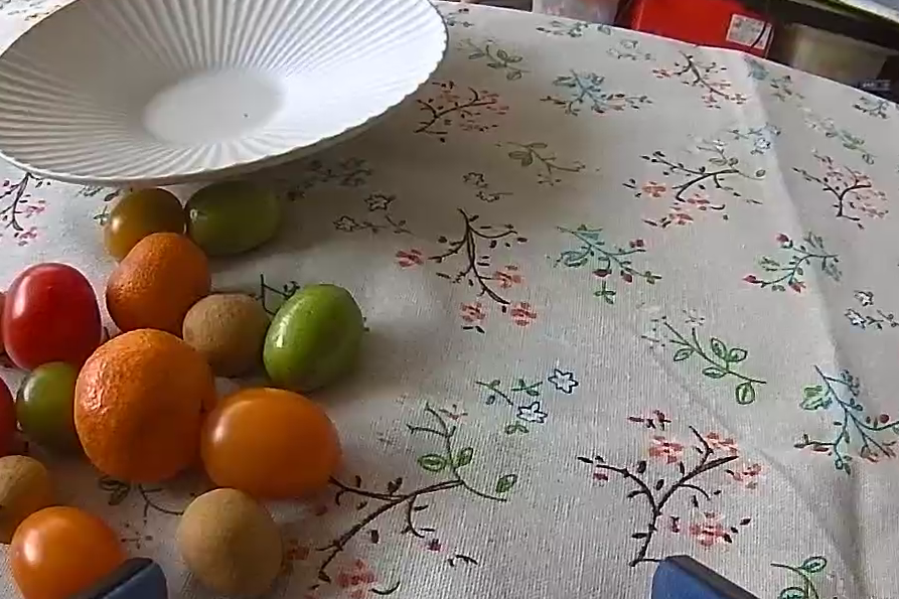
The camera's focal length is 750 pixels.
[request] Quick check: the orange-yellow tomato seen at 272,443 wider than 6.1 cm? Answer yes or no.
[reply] no
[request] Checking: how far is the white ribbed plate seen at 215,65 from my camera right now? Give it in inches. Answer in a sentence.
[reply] In this image, the depth of the white ribbed plate seen at 215,65 is roughly 13.4 in.
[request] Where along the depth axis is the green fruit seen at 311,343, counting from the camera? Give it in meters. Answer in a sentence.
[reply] Measured from the camera, the green fruit seen at 311,343 is 0.218 m away.
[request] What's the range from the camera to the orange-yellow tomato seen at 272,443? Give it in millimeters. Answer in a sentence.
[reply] Relative to the camera, the orange-yellow tomato seen at 272,443 sits at a depth of 192 mm.
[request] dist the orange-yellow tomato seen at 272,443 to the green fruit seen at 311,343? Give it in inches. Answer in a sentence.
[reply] A straight line from the orange-yellow tomato seen at 272,443 to the green fruit seen at 311,343 would be 1.5 in long.
